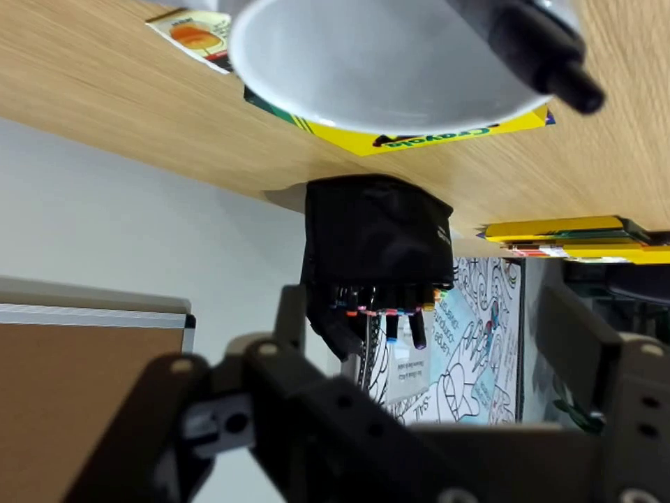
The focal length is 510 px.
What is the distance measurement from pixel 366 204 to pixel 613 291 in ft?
3.140

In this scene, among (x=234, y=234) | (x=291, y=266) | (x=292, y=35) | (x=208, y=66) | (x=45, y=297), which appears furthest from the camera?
(x=291, y=266)

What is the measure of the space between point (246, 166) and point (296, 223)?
1.018ft

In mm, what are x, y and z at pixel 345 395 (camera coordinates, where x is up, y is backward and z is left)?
(-27, -95, -2)

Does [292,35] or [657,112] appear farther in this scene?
[657,112]

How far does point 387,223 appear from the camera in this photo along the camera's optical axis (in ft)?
1.862

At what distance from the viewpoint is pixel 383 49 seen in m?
0.164

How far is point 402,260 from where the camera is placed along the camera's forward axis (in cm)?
56.6

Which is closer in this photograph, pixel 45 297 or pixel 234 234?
pixel 45 297

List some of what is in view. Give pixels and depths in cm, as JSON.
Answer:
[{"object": "black holder", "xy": [377, 231], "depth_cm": 56.8}, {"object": "pen", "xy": [538, 52], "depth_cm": 11.3}]

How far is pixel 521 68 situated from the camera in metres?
0.117

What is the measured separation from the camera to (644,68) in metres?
0.295

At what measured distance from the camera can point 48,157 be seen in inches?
21.02

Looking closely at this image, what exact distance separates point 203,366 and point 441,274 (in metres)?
0.481

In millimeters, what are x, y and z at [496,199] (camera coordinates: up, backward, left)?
(64, -629, -197)

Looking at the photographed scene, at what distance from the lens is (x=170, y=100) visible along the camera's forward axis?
39.3cm

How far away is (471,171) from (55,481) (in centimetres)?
54.1

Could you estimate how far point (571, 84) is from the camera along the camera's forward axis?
112 millimetres
